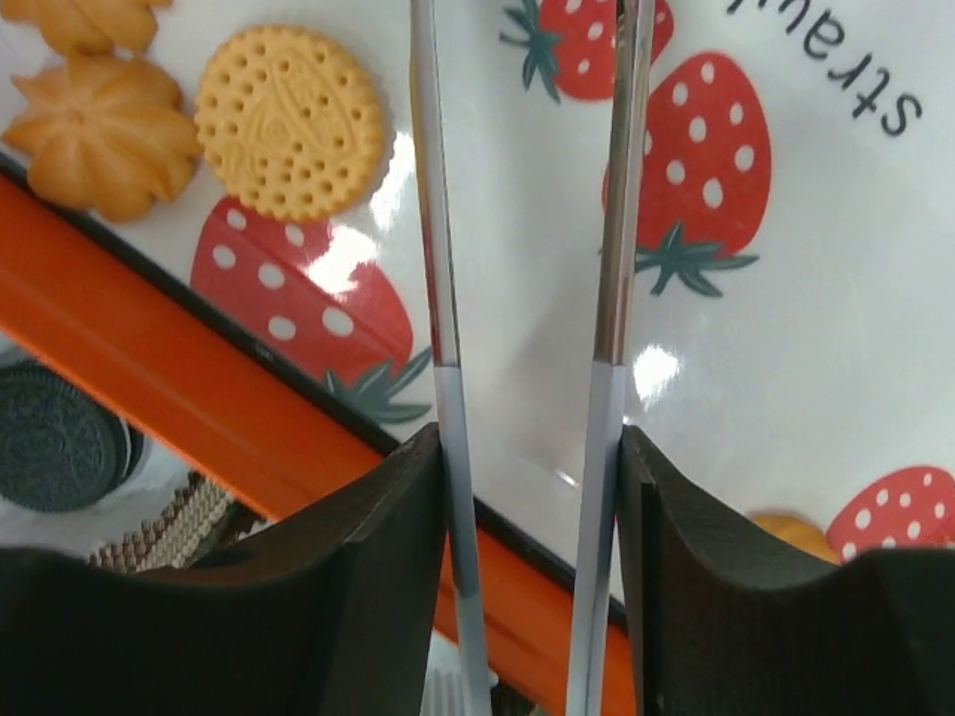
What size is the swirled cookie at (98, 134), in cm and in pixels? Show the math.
True span ~ 4.2 cm
Endpoints: (70, 58), (130, 219)
Apparent span = sqrt((130 - 70)**2 + (219 - 58)**2) = 172 px
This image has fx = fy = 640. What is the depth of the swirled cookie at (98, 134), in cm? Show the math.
Depth = focal length * true span / apparent span = 640 * 4.2 / 172 = 15.6 cm
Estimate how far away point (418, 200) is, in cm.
17.7
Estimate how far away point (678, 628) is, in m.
0.080
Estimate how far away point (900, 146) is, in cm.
17.4
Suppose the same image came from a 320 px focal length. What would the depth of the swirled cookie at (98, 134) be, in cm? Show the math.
Depth = focal length * true span / apparent span = 320 * 4.2 / 172 = 7.8 cm
